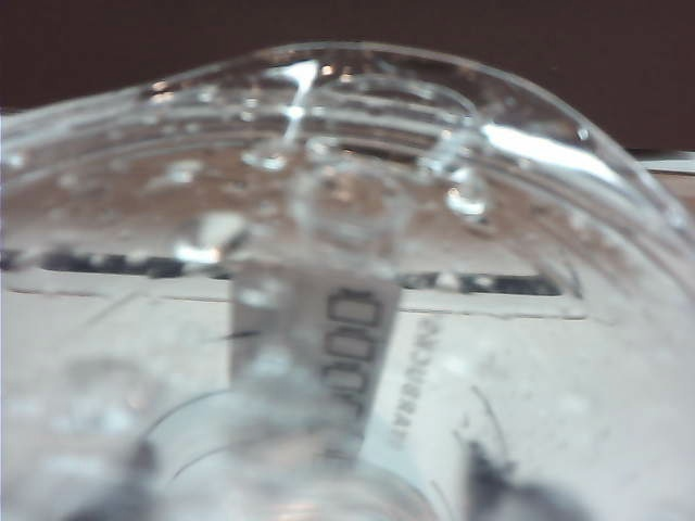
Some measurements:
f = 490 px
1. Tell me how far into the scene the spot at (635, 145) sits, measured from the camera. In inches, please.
13.4
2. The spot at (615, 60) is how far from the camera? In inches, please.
11.8
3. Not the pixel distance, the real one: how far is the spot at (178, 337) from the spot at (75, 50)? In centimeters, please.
20.8
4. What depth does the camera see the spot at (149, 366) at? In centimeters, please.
19.0
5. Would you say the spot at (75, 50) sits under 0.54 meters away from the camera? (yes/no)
yes
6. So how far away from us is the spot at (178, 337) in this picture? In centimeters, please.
20.1
